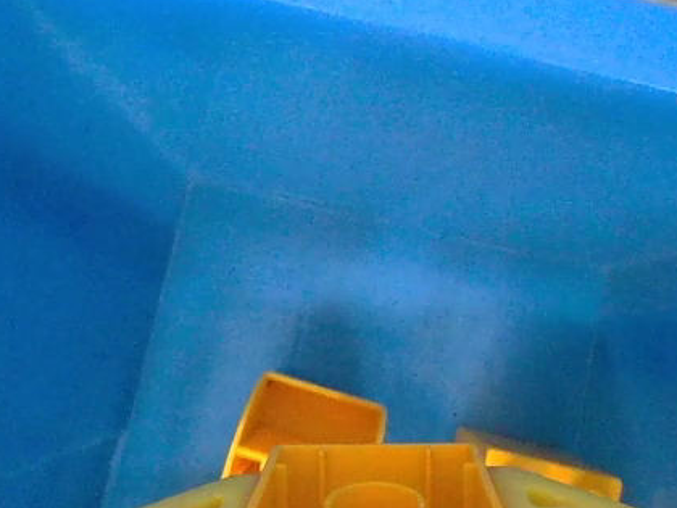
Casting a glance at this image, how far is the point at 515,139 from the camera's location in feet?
0.335

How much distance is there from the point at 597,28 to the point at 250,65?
5.0 centimetres

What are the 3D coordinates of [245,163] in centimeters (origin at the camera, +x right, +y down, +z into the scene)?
(-2.2, -2.2, 15.5)

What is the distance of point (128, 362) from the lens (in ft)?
0.551

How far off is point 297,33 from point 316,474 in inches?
2.42

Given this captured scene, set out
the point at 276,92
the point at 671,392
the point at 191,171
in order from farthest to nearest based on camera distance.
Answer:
the point at 191,171 > the point at 671,392 > the point at 276,92

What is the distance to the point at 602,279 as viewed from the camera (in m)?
0.178

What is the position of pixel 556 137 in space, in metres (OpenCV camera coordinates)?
(0.034, -0.018, 0.097)

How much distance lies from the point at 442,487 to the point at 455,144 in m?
0.058

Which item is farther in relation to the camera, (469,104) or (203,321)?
(203,321)

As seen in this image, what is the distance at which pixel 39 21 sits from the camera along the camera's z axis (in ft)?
0.312

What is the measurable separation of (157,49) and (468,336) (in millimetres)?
117

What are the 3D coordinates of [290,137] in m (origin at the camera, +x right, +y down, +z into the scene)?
(-0.009, -0.023, 0.128)

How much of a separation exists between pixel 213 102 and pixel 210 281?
74 millimetres

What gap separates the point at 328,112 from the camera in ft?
0.363

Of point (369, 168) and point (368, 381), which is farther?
point (368, 381)

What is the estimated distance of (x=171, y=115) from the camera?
130mm

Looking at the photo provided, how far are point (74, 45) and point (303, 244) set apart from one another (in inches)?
3.57

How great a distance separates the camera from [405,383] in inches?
6.99

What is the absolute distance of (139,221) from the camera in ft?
0.514

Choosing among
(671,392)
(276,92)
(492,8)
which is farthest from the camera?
(671,392)

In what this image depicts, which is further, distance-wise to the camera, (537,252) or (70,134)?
(537,252)

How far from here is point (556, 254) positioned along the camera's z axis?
171 mm
